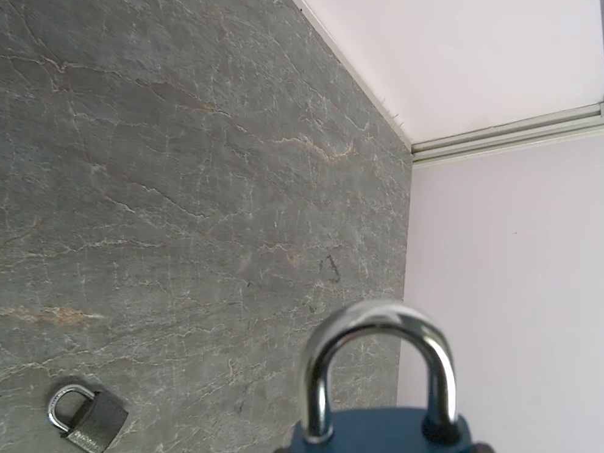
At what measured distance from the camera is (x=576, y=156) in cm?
65.9

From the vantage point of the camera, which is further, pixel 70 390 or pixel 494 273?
pixel 494 273

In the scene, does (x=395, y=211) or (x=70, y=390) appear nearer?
(x=70, y=390)

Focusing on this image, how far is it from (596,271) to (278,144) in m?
0.530

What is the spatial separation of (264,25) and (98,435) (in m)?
0.412

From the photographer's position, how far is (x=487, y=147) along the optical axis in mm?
761

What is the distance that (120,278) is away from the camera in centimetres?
34.4

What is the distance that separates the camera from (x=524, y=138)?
71.6 cm

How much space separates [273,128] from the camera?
0.496 metres

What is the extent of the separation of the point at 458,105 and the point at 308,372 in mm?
748

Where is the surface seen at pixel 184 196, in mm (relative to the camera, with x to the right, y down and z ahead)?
(-100, -24, 395)

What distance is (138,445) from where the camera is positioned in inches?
13.40

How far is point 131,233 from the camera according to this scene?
35.4cm

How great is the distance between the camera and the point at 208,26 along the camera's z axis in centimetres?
43.5

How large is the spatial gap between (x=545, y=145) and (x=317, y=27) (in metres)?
0.454

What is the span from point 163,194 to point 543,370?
0.595 m

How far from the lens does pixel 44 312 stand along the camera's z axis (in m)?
0.304

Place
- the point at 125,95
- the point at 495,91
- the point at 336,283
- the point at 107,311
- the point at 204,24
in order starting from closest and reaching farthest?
1. the point at 107,311
2. the point at 125,95
3. the point at 204,24
4. the point at 336,283
5. the point at 495,91

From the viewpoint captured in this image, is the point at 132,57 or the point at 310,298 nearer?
the point at 132,57

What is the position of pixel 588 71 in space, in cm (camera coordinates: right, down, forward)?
(45.6, -23.1, 59.0)

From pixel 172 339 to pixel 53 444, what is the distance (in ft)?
0.327

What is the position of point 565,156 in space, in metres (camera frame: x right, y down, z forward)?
(0.473, -0.117, 0.670)

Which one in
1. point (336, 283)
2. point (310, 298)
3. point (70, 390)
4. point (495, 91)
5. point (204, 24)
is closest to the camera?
point (70, 390)
